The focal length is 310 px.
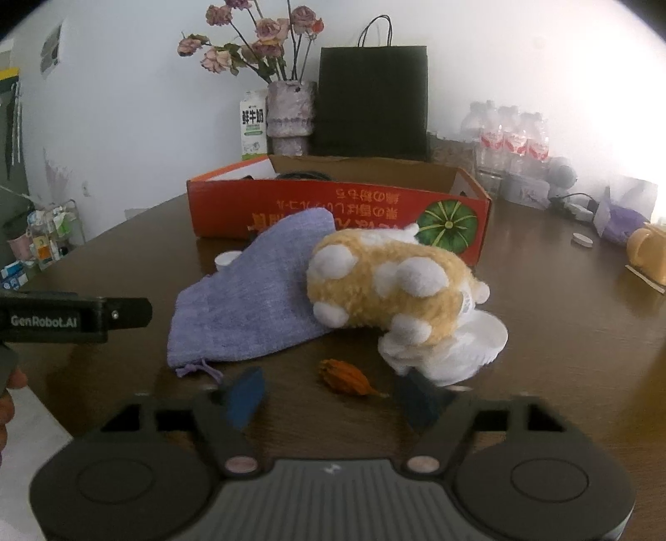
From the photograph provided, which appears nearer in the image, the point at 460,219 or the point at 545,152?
the point at 460,219

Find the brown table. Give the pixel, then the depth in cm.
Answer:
[541, 333], 20.4 cm

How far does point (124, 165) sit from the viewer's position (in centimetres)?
102.2

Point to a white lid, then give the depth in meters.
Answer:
(470, 346), 0.158 meters

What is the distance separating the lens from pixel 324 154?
682 millimetres

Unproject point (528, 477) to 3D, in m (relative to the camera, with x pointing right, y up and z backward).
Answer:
(0.039, -0.035, -0.045)

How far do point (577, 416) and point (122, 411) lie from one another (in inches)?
8.79

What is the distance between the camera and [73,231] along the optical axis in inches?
51.94

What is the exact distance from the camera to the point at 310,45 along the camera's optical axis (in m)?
0.62

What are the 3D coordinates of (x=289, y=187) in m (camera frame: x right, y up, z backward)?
(-0.043, 0.111, -0.289)

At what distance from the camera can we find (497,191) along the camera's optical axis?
57.4cm

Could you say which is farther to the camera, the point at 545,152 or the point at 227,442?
the point at 545,152

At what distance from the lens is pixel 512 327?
0.694 ft

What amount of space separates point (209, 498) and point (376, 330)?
174 millimetres

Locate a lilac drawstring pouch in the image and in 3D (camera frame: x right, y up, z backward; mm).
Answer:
(250,308), at (-53, -5, -193)

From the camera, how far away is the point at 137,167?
100.8cm

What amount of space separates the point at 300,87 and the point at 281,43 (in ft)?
0.42

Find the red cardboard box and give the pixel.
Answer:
[333, 208]

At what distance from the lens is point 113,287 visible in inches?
10.32

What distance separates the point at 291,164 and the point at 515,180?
18.42 inches
